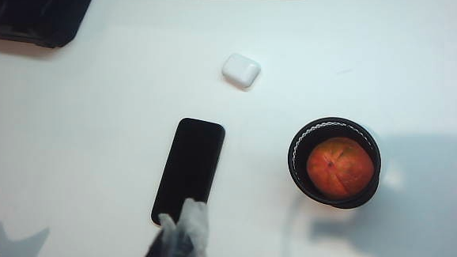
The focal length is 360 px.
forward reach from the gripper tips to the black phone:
344 mm.
